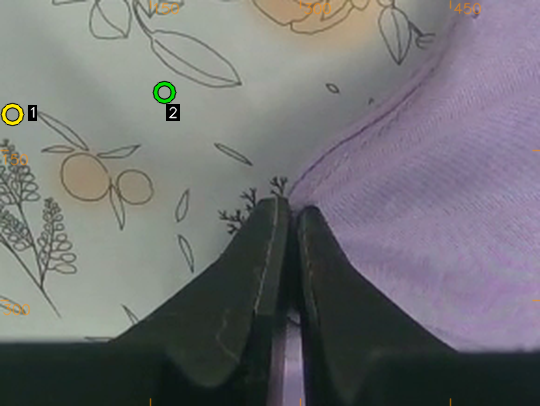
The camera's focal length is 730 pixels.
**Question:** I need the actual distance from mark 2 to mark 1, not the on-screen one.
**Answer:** 0.033 m.

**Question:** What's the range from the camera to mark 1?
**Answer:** 0.156 m.

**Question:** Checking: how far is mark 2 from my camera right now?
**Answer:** 0.154 m.

